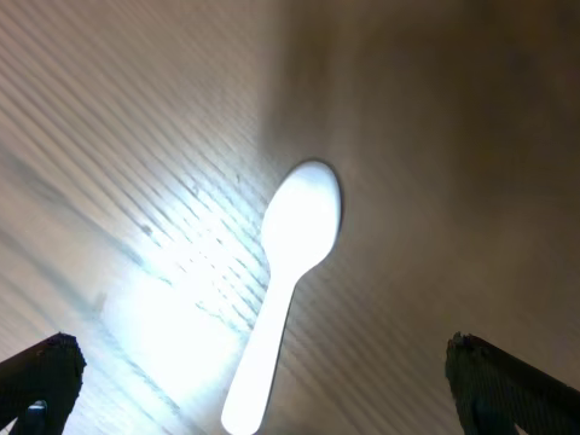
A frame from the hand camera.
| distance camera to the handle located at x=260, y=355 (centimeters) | 20.7 |
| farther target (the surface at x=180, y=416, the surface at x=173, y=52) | surface at x=180, y=416 |
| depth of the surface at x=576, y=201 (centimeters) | 17.6 |
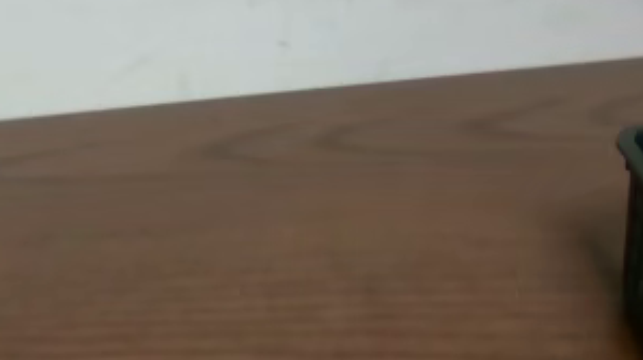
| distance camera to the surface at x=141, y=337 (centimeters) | 35.2 |
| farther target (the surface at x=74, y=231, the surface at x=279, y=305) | surface at x=74, y=231 |
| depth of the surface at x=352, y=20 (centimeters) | 57.6 |
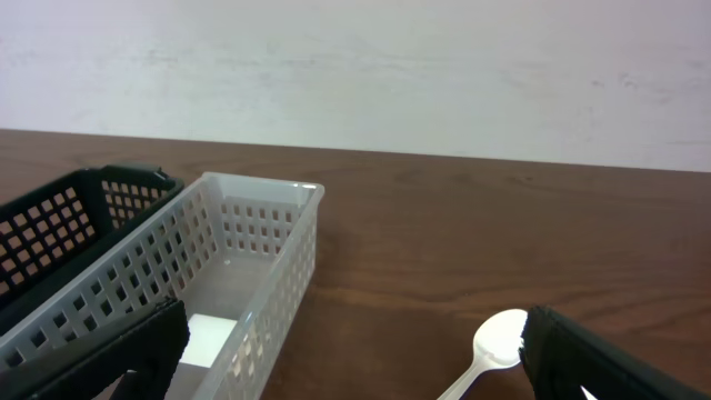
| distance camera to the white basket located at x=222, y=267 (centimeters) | 36.4 |
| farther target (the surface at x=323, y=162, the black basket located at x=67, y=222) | surface at x=323, y=162 |
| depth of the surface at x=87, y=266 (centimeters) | 25.4 |
